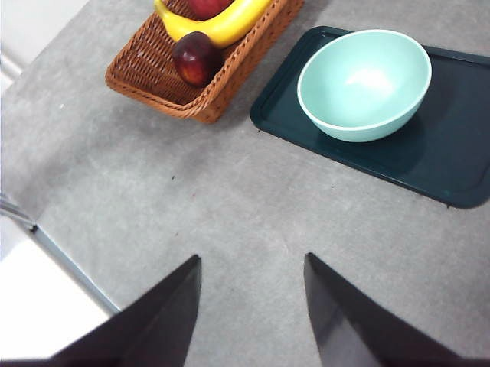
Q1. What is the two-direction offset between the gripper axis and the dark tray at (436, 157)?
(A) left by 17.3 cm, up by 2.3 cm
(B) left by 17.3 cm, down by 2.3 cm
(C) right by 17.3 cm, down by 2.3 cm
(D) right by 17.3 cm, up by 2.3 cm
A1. C

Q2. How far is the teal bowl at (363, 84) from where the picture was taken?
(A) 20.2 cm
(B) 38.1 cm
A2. B

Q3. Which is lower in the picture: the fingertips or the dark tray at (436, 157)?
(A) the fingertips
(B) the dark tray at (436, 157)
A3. A

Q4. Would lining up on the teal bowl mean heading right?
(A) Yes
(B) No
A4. A

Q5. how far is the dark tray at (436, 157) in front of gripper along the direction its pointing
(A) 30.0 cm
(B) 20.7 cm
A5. B

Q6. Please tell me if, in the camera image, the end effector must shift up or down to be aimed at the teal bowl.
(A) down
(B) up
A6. B

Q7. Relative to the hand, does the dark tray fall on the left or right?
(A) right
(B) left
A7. A

